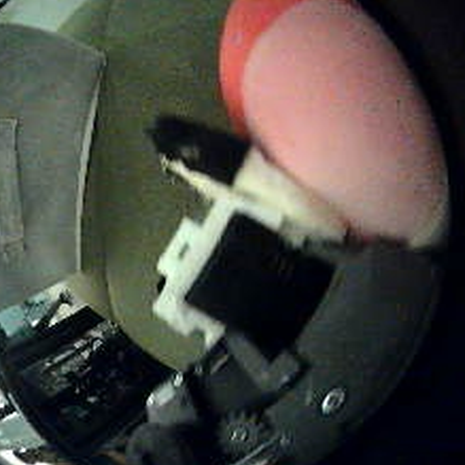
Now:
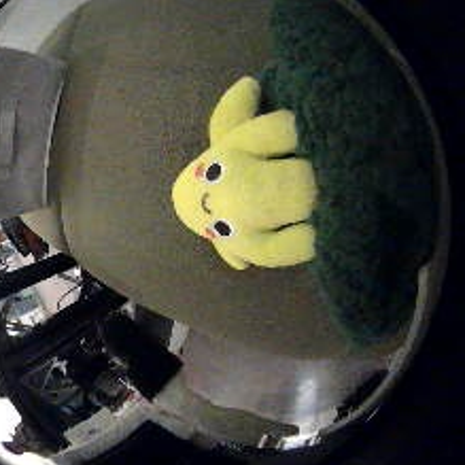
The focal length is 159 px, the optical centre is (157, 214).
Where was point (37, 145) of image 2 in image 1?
[63, 195]
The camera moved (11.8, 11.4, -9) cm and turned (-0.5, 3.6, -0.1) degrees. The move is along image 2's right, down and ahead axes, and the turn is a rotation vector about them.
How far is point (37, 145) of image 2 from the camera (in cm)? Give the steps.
Same point in image 1: (63, 195)
Lens distortion: too large to triangulate
Depth by eye ≈ 25.6 cm
